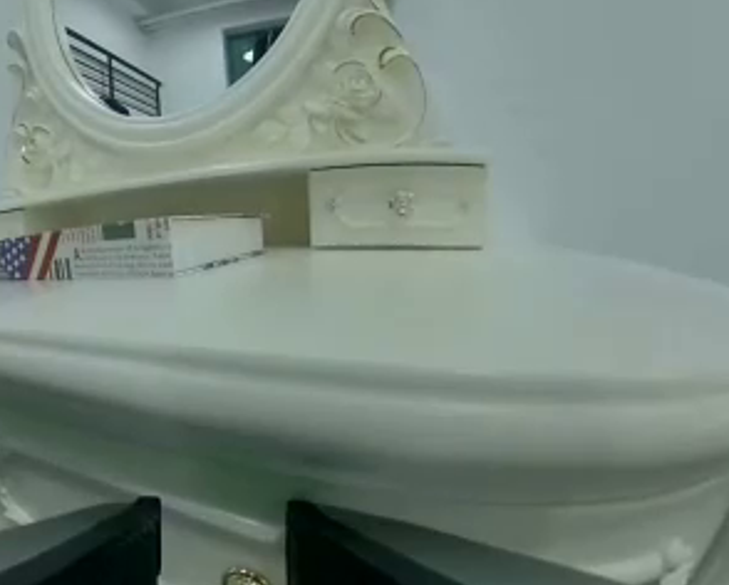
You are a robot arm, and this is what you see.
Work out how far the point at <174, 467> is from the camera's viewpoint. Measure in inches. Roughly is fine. 4 in
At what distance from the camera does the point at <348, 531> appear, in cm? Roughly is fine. 8 cm
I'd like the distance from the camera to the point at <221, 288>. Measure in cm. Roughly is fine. 14 cm
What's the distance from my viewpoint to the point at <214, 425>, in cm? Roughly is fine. 7 cm
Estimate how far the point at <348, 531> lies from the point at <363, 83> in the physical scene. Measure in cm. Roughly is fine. 48 cm
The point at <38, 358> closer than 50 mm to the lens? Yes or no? no
